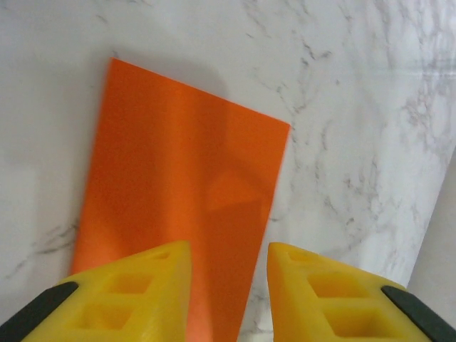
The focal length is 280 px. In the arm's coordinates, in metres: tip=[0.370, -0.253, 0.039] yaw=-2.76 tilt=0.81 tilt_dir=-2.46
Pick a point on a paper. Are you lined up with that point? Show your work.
Paper: pixel (178, 164)
Spot straight below the gripper: (184, 229)
Error right in the picture ≈ -0.001 m
Error up in the picture ≈ 0.027 m
Picture right, in the arm's axes = (cos(yaw), sin(yaw)) = (cos(-2.76), sin(-2.76)) = (-0.928, -0.372)
Picture up, in the arm's axes = (-sin(yaw), cos(yaw)) = (0.372, -0.928)
Move = error right × picture right + error up × picture up = -0.001 × (-0.928, -0.372) + 0.027 × (0.372, -0.928) = (0.011, -0.025) m
New position = tip + move = (0.370, -0.253) + (0.011, -0.025) = (0.381, -0.278) m
Distance to move = √(0.011² + (-0.025)²) = 0.027 m
Lined up (within 0.02 m)? 0.027 ≥ 0.02, so no
